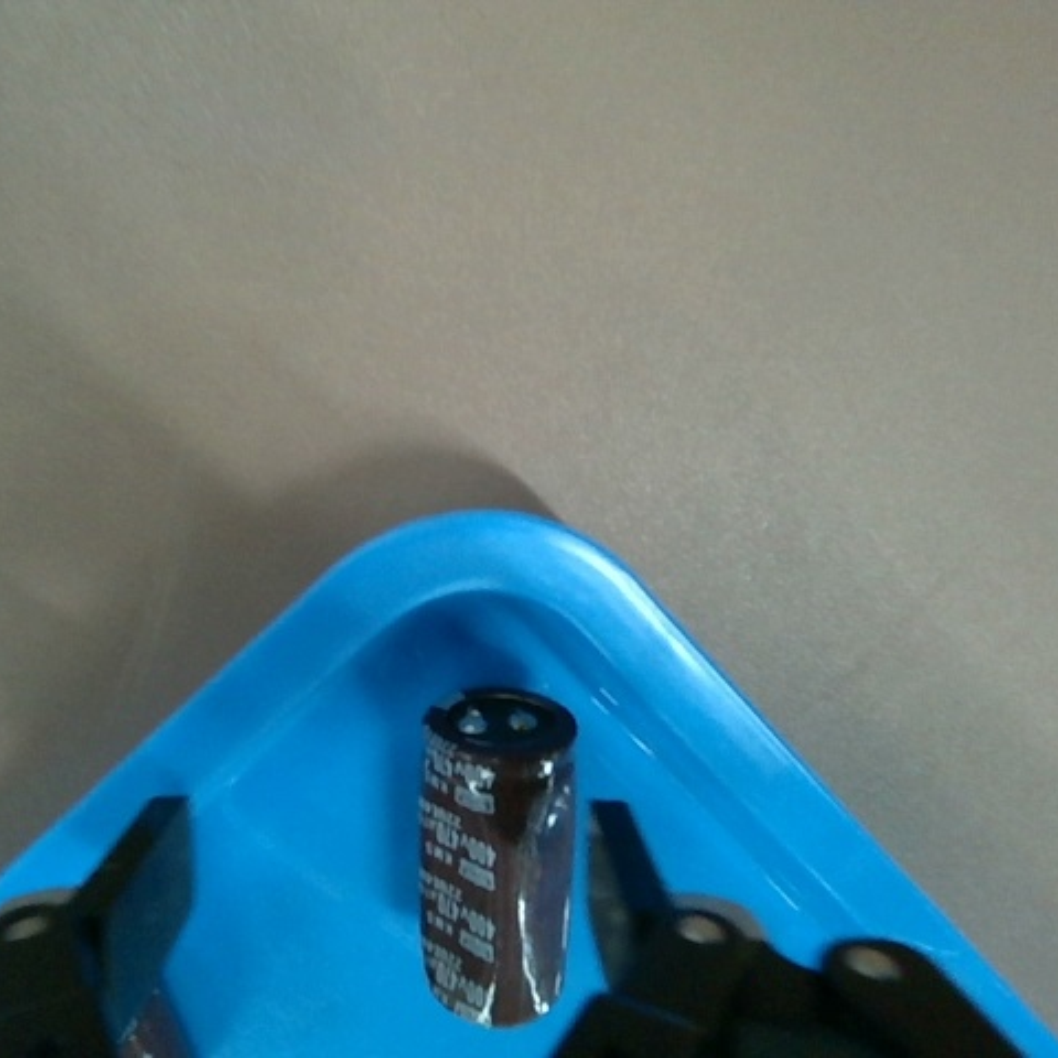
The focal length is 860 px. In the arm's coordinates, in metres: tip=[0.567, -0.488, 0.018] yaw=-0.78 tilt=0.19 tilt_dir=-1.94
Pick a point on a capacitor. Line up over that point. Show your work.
Capacitor: at (499, 871)
Spot straight below the gripper: (386, 809)
Offset right in the image ≈ 0.019 m
Offset up in the image ≈ 0.011 m, ignoring height (the point only appears below the landing spot because of the viewpoint)
Image right, in the arm's axes = (cos(yaw), sin(yaw)) = (cos(-0.78), sin(-0.78)) = (0.711, -0.703)
Image up, in the arm's axes = (-sin(yaw), cos(yaw)) = (0.703, 0.711)
Move = offset right * image right + offset up * image up = 0.019 * (0.711, -0.703) + 0.011 * (0.703, 0.711) = (0.021, -0.006) m
New position = tip + move = (0.567, -0.488) + (0.021, -0.006) = (0.588, -0.494) m
Distance to move = sqrt(0.021^2 + (-0.006)^2) = 0.022 m
Already lined up (within 0.02 m)? 0.022 >= 0.02, so no
